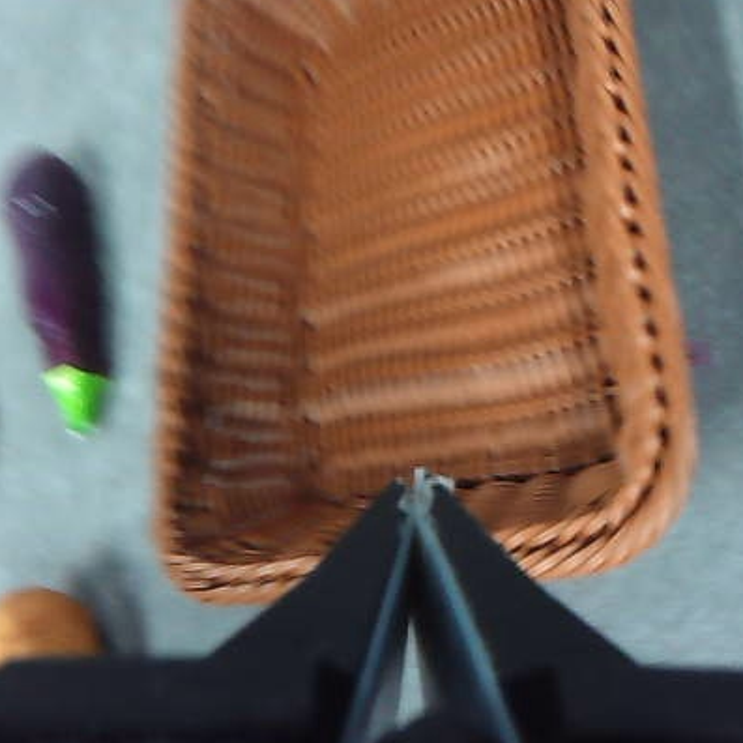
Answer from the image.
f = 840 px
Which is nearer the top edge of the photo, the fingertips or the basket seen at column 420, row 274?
The basket seen at column 420, row 274.

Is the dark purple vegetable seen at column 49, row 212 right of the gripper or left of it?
Left.

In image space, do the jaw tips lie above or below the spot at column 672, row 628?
Above.

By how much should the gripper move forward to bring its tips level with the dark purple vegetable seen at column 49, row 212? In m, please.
0.322m.

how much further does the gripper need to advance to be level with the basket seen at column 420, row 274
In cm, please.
21.3cm.

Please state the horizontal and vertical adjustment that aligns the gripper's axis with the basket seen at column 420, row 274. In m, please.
Left by 0.001m, down by 0.028m.

